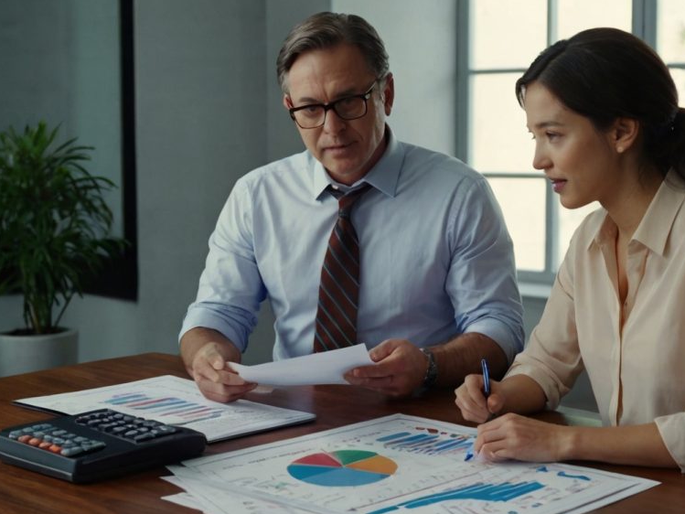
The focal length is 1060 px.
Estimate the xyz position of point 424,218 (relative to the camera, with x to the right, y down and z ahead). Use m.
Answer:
(0.19, -0.09, 2.39)

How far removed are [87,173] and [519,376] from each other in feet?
11.2

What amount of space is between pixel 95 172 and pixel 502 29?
7.02 ft

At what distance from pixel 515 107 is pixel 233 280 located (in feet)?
7.29

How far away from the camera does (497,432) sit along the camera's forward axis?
4.82 feet

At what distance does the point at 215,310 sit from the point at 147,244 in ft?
8.35

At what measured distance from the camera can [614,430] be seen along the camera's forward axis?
1.46 m

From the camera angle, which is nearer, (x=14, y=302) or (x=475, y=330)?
(x=475, y=330)

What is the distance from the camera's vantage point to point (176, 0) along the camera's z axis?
15.2 ft

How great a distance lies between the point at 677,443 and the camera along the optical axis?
4.65ft

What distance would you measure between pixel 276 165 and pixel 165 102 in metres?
2.28

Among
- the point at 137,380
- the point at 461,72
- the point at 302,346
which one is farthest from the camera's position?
the point at 461,72

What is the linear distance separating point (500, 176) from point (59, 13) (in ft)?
8.02

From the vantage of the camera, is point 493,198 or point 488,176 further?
point 488,176

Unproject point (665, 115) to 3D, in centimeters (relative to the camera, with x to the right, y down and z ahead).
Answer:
(52, -23, 169)

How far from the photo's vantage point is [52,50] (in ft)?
17.6

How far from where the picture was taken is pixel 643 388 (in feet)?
5.55

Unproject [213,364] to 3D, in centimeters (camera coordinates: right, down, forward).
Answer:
(-23, 19, 188)

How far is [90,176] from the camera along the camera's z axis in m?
4.75

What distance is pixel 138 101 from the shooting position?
4.78 metres

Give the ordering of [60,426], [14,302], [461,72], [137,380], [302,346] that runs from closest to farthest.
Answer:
1. [60,426]
2. [137,380]
3. [302,346]
4. [461,72]
5. [14,302]

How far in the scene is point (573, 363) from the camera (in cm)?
187

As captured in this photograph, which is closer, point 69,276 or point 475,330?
point 475,330
